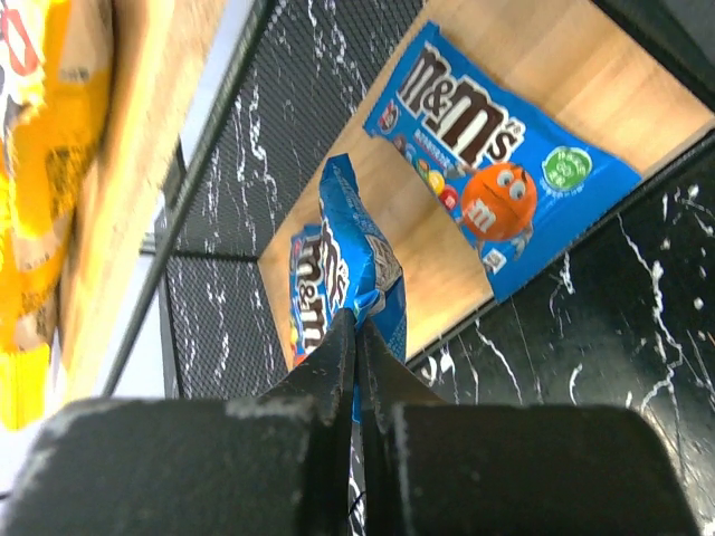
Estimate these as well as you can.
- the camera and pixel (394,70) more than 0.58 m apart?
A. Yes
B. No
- B
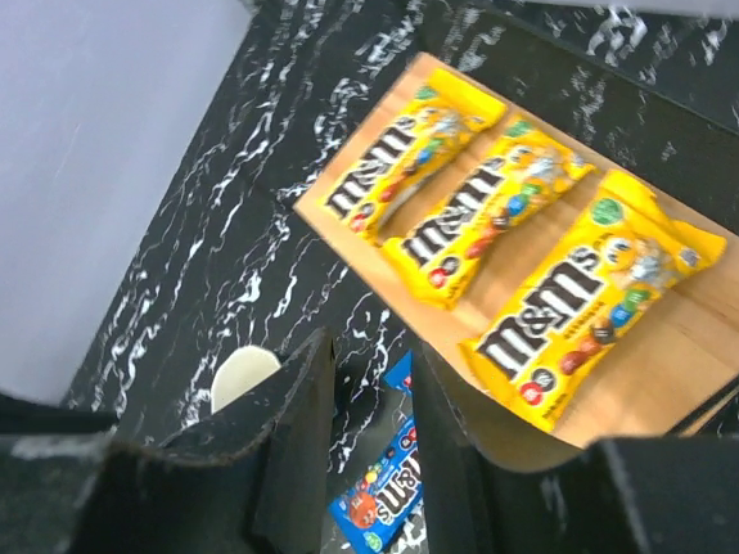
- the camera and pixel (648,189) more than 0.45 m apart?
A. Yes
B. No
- B
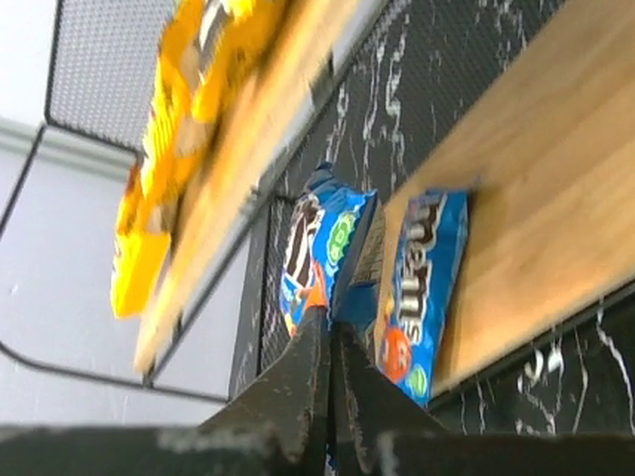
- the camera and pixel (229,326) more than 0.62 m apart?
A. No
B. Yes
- B
